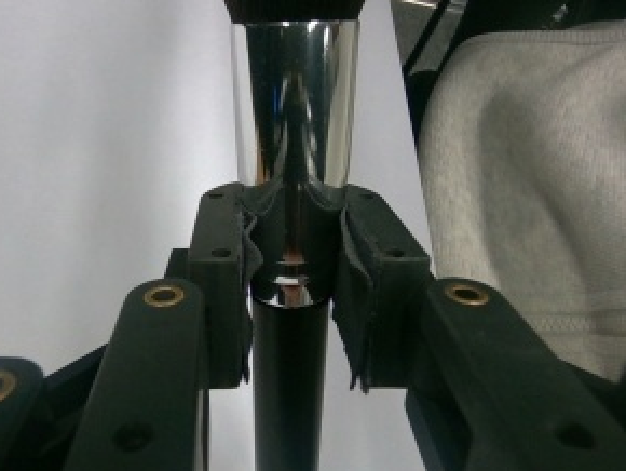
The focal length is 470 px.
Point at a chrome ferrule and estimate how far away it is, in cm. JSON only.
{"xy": [294, 57], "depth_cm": 7.3}
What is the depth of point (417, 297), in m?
0.08
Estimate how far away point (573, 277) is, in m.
0.23
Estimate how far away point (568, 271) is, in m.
0.23
